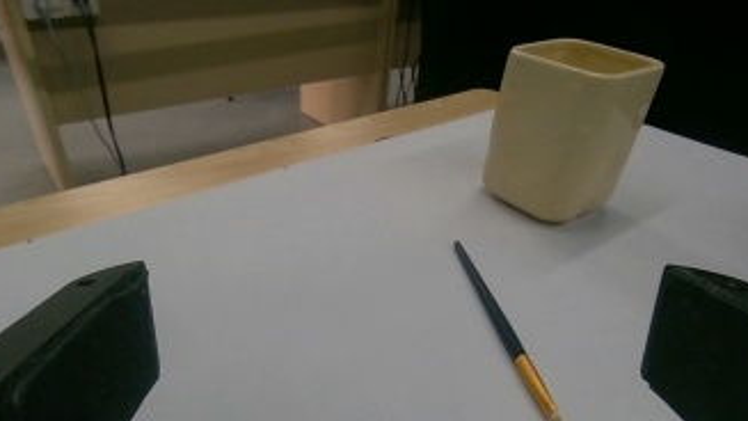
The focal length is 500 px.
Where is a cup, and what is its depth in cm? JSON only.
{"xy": [577, 88], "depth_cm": 30.7}
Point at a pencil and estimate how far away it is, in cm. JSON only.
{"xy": [499, 323], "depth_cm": 27.4}
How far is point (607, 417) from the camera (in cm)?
23.3
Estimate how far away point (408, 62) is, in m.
1.848
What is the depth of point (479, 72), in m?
1.166
